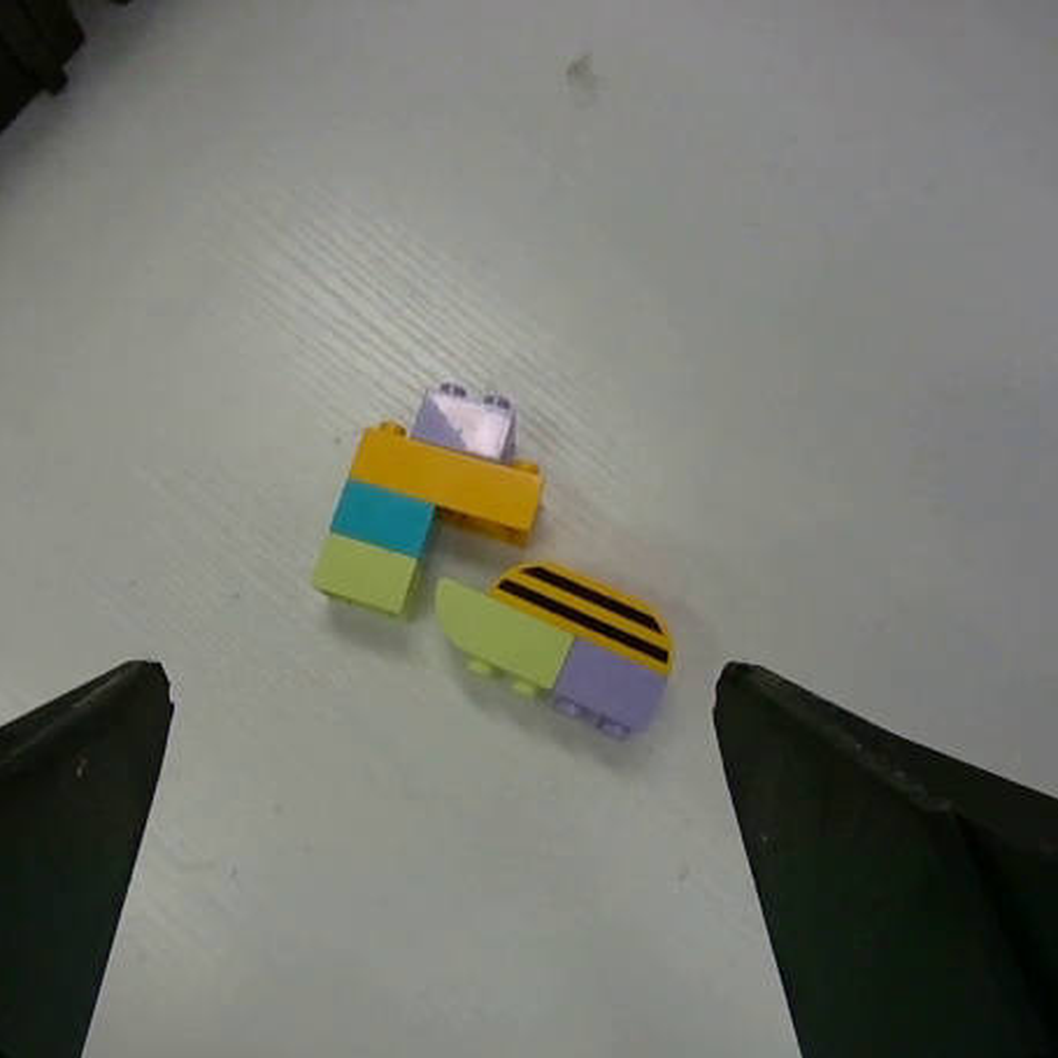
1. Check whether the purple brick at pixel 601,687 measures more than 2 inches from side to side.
No
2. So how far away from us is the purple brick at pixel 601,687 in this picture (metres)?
About 0.286 metres
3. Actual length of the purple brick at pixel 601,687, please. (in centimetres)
About 3.1 centimetres
